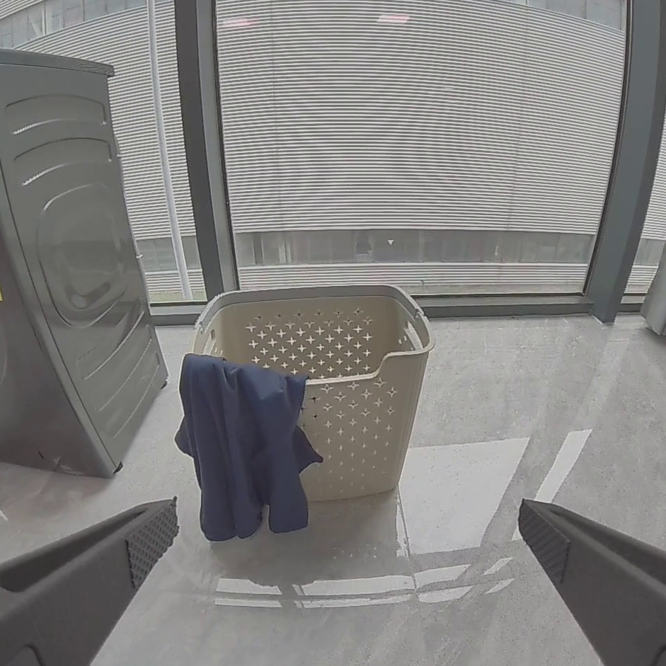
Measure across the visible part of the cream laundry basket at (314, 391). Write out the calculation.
Real size ~ 41.6 cm
Opposite edges: (309, 288), (321, 500)
Size in the image = sqrt((321 - 309)**2 + (500 - 288)**2) = 212 px
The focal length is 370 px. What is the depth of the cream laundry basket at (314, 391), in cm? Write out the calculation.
Distance = focal length * real size / size in the image = 370 * 41.6 / 212 = 72.6 cm
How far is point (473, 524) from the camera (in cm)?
62.6
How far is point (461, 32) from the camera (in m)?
0.954
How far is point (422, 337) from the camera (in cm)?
60.3
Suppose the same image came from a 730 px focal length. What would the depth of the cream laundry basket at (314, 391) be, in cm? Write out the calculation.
Distance = focal length * real size / size in the image = 730 * 41.6 / 212 = 143.2 cm
